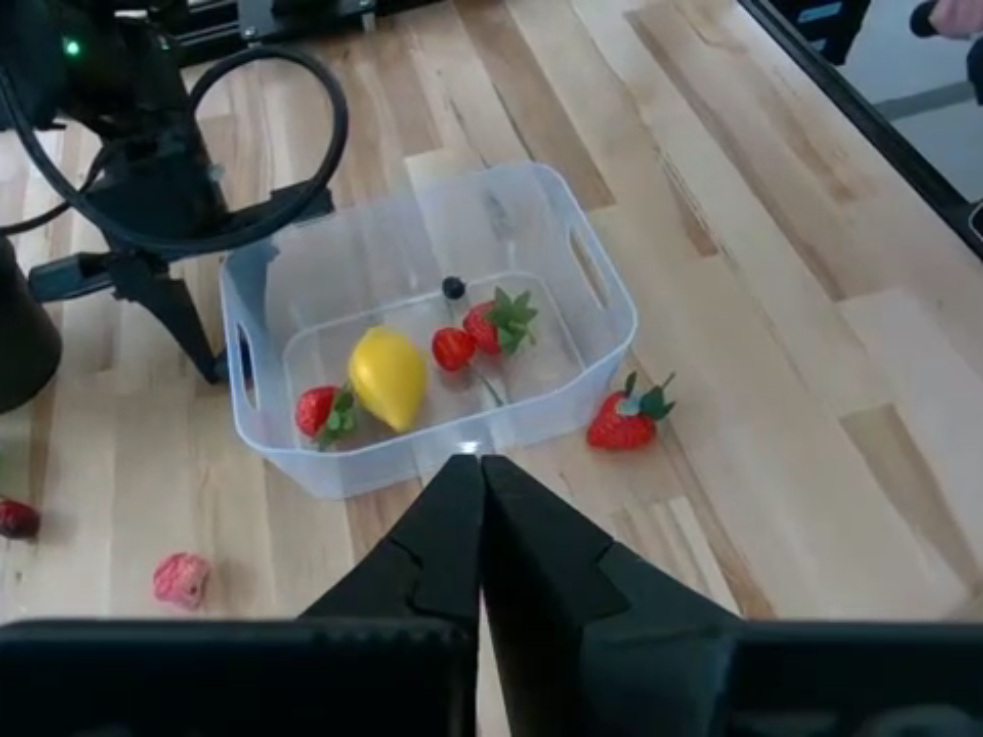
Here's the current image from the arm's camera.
Q1. If the strawberry at (629, 416) and the yellow lemon at (390, 379) were both pushed leftward across the camera's view, which of the yellow lemon at (390, 379) or the strawberry at (629, 416) would be in the lead?
A1. the yellow lemon

Q2. If a detector's box for the tiny dark berry at (455, 291) landed squarely on the strawberry at (629, 416), is the box displaced to the left or right of where it belongs?
A2. right

Q3. If this photo were flipped upside down, would the tiny dark berry at (455, 291) appear above the strawberry at (629, 416)?
A3. no

